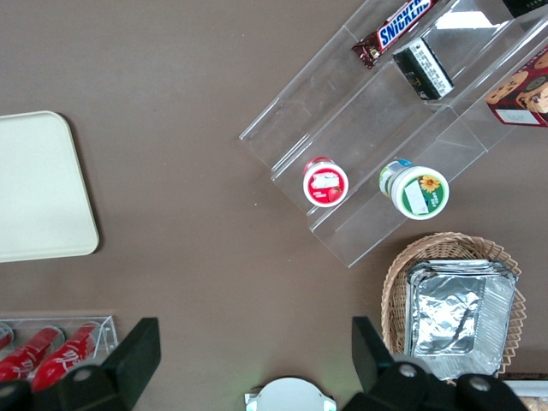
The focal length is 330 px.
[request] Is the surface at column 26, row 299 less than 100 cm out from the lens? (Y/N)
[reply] Y
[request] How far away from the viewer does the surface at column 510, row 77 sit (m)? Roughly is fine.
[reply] 0.37 m
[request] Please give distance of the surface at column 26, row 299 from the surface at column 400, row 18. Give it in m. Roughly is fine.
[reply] 0.85 m
